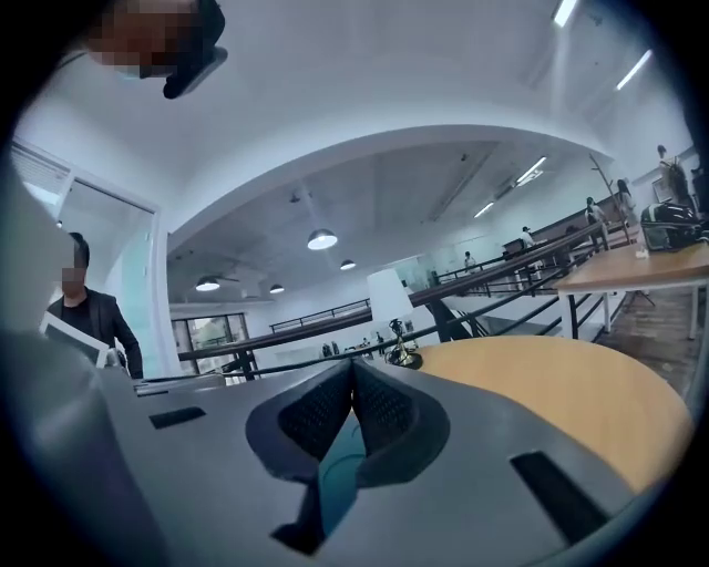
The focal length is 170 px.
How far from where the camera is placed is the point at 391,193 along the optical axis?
3801mm

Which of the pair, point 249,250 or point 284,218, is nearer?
point 284,218

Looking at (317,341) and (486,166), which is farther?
(317,341)

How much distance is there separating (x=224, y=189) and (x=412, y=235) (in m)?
5.64

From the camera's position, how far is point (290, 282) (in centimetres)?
605.3

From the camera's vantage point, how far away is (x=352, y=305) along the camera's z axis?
19.300 ft

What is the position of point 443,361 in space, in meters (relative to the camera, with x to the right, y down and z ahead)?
(0.315, 0.289, 0.520)

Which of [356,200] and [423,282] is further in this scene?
[423,282]

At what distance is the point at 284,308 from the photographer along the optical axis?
613.8 centimetres

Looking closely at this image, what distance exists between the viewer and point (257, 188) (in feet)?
3.74

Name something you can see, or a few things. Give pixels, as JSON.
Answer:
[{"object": "cup", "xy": [640, 253]}]

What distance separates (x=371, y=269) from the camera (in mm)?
5989

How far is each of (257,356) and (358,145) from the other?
23.917 ft

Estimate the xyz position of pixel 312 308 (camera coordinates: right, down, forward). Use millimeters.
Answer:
(-1550, 1047, 6057)

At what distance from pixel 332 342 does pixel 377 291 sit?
570.9 cm

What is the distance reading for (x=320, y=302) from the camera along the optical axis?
6.06 meters

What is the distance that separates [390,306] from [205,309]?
589.7cm

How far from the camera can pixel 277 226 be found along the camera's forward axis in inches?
148.92
